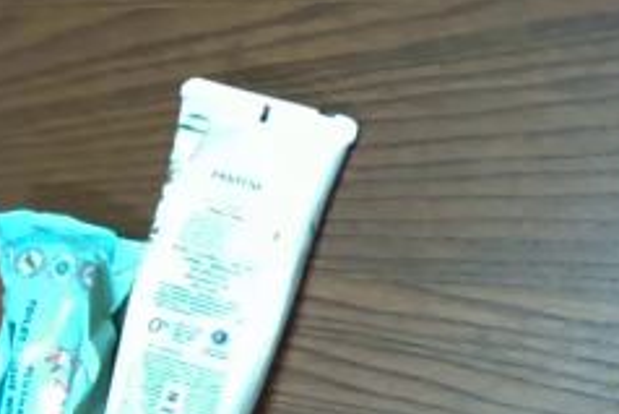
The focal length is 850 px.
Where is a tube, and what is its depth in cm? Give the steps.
Location: (261, 149)
Endpoints: (123, 335), (267, 371)
Apparent span = √((267 − 123)² + (371 − 335)²) = 148 px
Real span ≈ 5.9 cm
Depth = focal length × real span / apparent span = 850 × 5.9 / 148 = 33.9 cm
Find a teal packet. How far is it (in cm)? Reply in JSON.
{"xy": [71, 261], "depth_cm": 37.1}
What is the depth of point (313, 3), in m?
0.375
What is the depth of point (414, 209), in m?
0.345
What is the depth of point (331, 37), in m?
0.369
